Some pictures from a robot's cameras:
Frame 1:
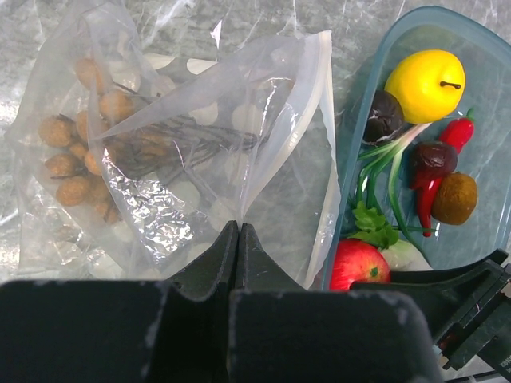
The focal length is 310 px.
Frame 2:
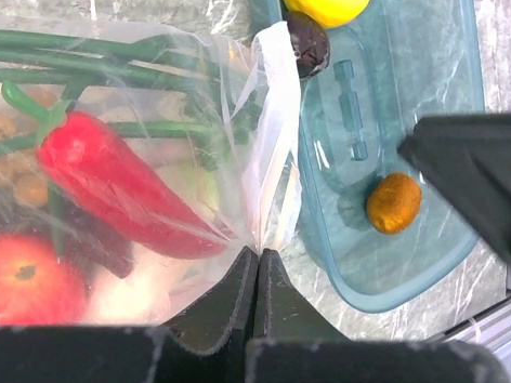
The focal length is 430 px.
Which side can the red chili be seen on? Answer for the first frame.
right

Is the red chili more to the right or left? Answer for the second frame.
left

